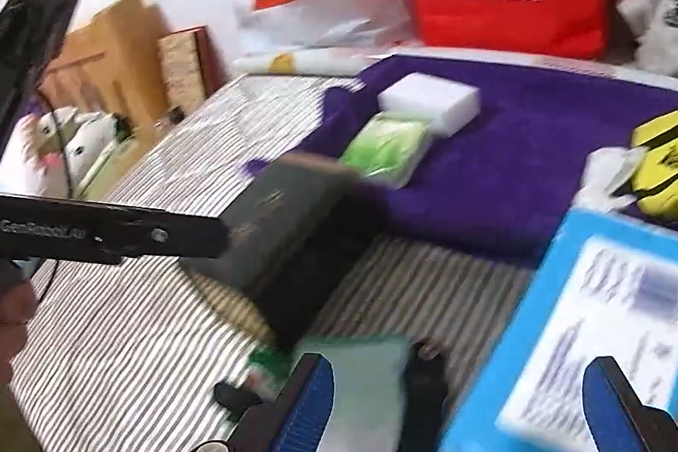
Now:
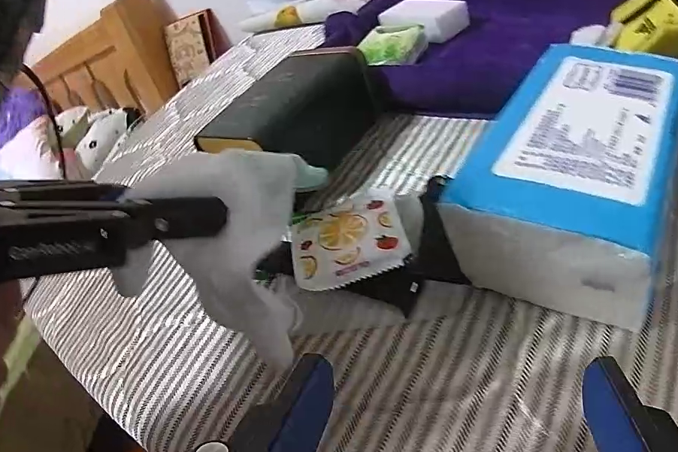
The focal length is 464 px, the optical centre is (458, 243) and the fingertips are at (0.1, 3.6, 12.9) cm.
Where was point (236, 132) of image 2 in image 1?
[224, 276]
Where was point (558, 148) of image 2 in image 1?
[569, 394]
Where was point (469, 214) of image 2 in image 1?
out of view
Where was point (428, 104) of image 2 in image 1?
[429, 236]
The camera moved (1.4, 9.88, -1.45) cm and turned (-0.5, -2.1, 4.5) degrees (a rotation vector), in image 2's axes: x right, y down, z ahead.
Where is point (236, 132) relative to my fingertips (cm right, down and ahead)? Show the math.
Match in image 1: (224, 276)
Lens distortion: too large to triangulate
Depth ≈ 26.5 cm
Right of the camera ≈ -14.1 cm
Down from the camera ≈ -7.1 cm
Offset = (right, down, depth) − fingertips = (-14.1, -7.1, 26.5) − (0.1, 3.6, 12.9) = (-14.2, -10.7, 13.6) cm
Between the fingers? no
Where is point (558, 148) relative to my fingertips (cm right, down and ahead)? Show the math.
Match in image 1: (569, 394)
Lens distortion: small
Without the rotation = (569, 394) rotated by (0.5, 2.1, -4.5) degrees = (598, 381)
Shift in y = 381 − 148 = 233 px
Pixels from centre = 381 − 243 = 138 px
Depth = (focal length × move down − pixels from centre × move ahead) / shift = (464 × 9.88 − 138 × (-1.45)) / 233 = (4584.32 − (-200.1)) / 233 = 4784.42 / 233 = 20.5 cm
Right of the camera = (x − centre x) × depth / focal length = (558 − 458) × 20.5 / 464 = 4.4 cm
Down from the camera = (y − centre y) × depth / focal length = (148 − 243) × 20.5 / 464 = -4.2 cm
Offset = (right, down, depth) − fingertips = (4.4, -4.2, 20.5) − (0.1, 3.6, 12.9) = (4.3, -7.8, 7.6) cm
Between the fingers? no
